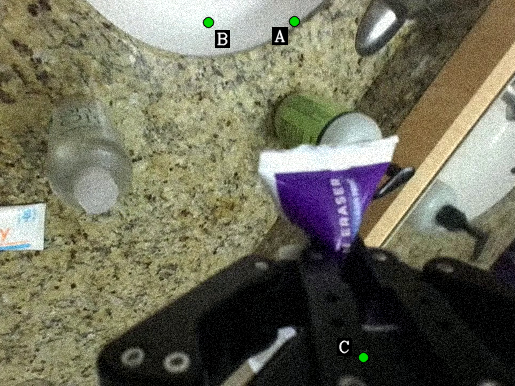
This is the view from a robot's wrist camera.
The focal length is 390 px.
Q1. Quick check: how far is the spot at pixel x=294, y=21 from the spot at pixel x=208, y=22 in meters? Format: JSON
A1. {"value_m": 0.098}

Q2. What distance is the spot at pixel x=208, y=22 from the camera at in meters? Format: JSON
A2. {"value_m": 0.394}

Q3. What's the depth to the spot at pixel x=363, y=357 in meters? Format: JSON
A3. {"value_m": 0.076}

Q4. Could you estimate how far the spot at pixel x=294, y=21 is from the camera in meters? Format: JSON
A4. {"value_m": 0.429}

